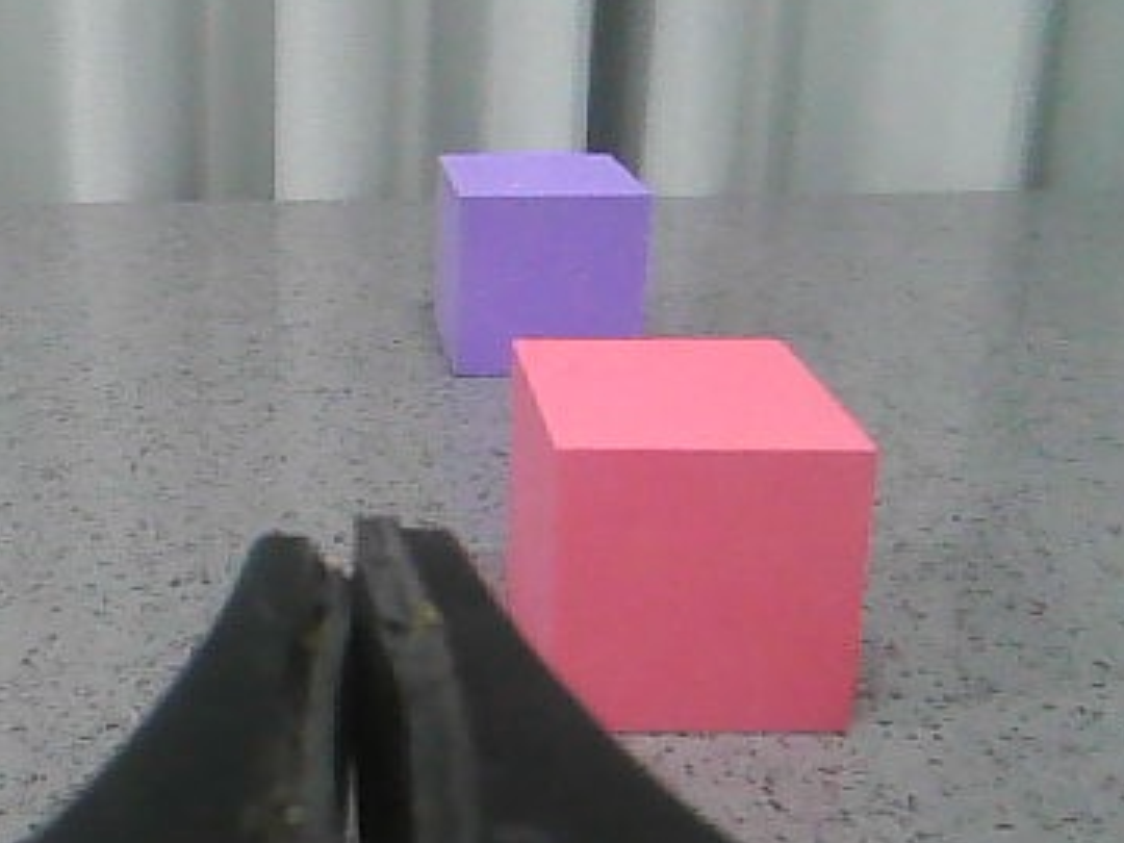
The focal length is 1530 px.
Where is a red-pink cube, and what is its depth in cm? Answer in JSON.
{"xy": [694, 482], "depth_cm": 28.6}
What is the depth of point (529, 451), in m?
0.318
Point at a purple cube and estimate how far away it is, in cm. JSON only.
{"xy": [541, 254], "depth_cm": 48.2}
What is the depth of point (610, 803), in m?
0.078
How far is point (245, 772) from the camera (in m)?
0.082
